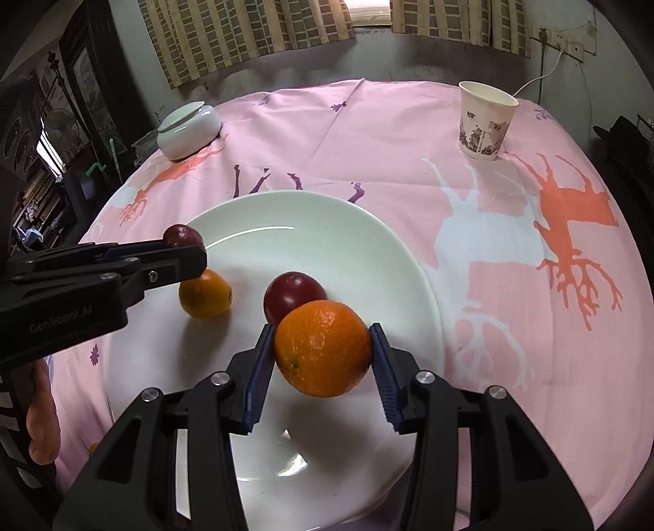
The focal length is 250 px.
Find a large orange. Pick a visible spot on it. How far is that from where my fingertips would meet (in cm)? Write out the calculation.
Where the fingertips would meet: at (326, 336), depth ≈ 12.9 cm
Large orange: at (323, 356), depth ≈ 9.3 cm
Ahead = object depth - fingertip depth = 9.3 - 12.9 = -3.6 cm
Right of the fingertips ≈ -0.1 cm
Down from the fingertips ≈ -0.2 cm
Straight-line distance = sqrt(ahead^2 + right^2 + down^2) = sqrt((-3.6)^2 + (-0.1)^2 + (-0.2)^2) = 3.6 cm
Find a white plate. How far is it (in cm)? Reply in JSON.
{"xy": [316, 461], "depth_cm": 11.2}
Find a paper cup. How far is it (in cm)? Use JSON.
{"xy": [487, 108], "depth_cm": 17.7}
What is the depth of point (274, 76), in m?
0.838
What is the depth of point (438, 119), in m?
0.293
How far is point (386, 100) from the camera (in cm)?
35.1
